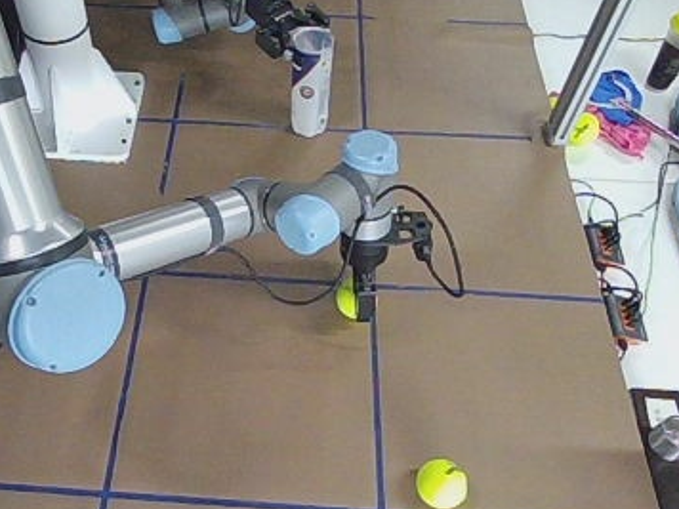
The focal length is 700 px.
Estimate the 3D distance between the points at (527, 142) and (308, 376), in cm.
72.7
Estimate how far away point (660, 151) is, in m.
1.576
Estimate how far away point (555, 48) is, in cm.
180.1
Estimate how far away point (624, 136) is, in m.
1.572
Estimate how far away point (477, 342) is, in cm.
117.9
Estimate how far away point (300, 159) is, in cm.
141.4
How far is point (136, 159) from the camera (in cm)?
141.8
